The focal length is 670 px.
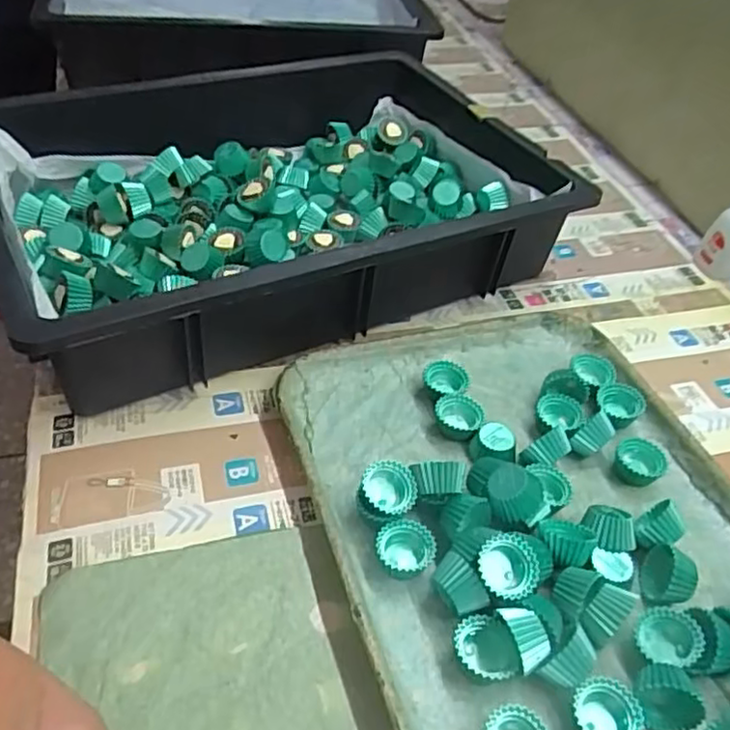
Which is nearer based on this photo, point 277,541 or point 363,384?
point 277,541

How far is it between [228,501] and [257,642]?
0.289ft

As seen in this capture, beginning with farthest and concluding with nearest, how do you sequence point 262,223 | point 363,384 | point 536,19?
point 536,19 → point 262,223 → point 363,384

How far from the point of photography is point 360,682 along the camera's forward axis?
336mm

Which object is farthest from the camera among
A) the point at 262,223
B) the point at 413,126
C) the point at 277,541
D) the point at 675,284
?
the point at 413,126

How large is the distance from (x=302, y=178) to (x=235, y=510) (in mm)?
361

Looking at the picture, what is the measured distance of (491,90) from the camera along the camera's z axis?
0.915 m

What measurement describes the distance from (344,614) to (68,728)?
14.5 centimetres

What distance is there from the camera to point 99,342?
0.378 metres

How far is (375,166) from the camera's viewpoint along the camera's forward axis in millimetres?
652

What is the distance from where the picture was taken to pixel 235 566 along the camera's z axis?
0.374 meters

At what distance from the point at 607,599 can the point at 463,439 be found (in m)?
0.134

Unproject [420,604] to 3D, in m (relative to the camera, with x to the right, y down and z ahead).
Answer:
(0.030, 0.130, 0.363)

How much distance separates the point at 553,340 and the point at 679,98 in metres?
0.493

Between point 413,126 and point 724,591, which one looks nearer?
point 724,591

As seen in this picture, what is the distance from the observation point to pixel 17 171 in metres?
0.571

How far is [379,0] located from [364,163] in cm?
47.4

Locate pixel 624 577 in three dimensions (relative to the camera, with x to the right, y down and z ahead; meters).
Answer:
(0.145, 0.119, 0.373)

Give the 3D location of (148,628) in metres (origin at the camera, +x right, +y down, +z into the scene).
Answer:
(-0.111, 0.135, 0.342)

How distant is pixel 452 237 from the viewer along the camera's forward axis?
477 mm

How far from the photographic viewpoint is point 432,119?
707mm

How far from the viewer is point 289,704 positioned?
1.067 ft

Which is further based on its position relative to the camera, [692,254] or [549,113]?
[549,113]
